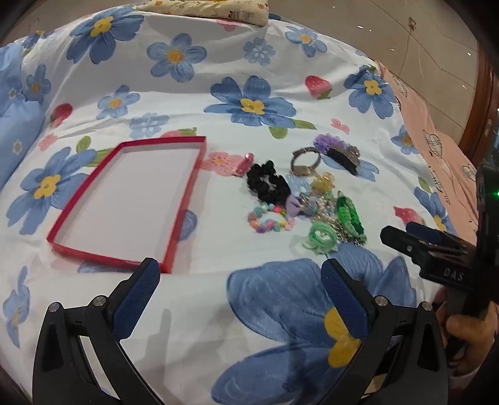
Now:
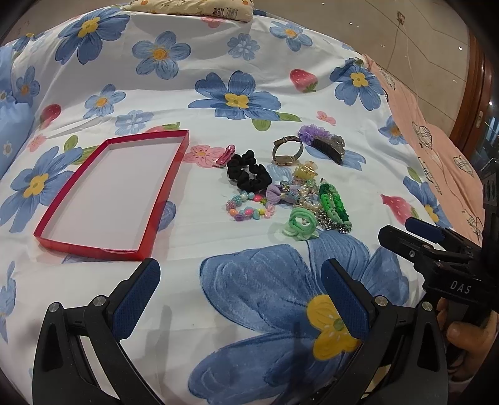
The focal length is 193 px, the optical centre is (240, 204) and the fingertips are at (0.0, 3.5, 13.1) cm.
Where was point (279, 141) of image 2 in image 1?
[298, 152]
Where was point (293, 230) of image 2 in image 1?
[312, 243]
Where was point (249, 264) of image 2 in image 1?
[274, 278]
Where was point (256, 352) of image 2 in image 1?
[278, 360]
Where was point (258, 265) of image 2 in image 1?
[282, 279]
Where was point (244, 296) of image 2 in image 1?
[268, 308]
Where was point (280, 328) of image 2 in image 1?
[300, 338]
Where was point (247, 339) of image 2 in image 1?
[269, 349]
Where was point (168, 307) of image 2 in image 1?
[196, 320]
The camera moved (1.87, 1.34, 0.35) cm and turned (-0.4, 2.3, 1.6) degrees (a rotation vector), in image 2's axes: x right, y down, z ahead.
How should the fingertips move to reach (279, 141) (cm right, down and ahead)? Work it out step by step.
In image 1: (298, 152)
Lens distortion: small
Corrected for the turn = (298, 152) rotated by (0.4, -2.3, -1.6) degrees = (288, 150)
Disparity in x = 288 - 279 = 9 px, too small to triangulate
Estimated depth: about 32.0 cm
Right of the camera: about 6.8 cm
Down from the camera: about -11.0 cm
Offset = (right, down, depth) - fingertips = (6.8, -11.0, 32.0) - (0.0, 3.5, 13.1) = (6.8, -14.5, 18.9) cm
Between the fingers? no
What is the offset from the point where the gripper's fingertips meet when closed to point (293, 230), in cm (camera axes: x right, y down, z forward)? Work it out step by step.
In image 1: (312, 243)
Lens distortion: too large to triangulate
Estimated depth: about 22.7 cm
Right of the camera: about 6.4 cm
Down from the camera: about 3.1 cm
Offset = (right, down, depth) - fingertips = (6.4, 3.1, 22.7) - (0.0, 3.5, 13.1) = (6.4, -0.4, 9.6) cm
Between the fingers? no
